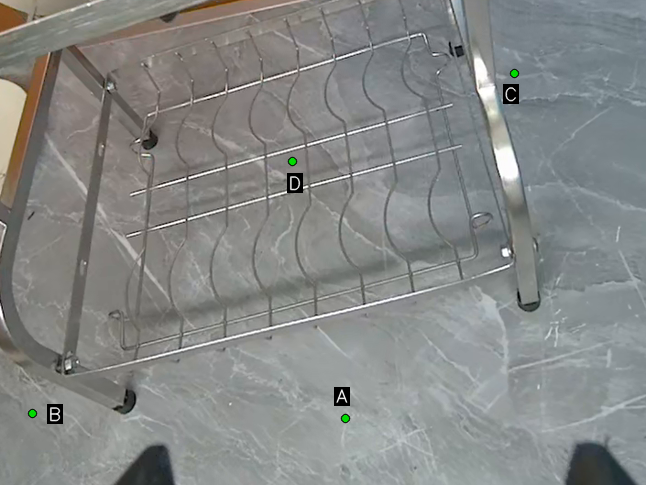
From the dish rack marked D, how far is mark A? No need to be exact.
209 mm
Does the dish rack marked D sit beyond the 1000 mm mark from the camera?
no
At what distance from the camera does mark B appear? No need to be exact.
531 mm
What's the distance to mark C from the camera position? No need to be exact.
514 mm
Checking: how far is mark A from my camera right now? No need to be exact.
451 mm
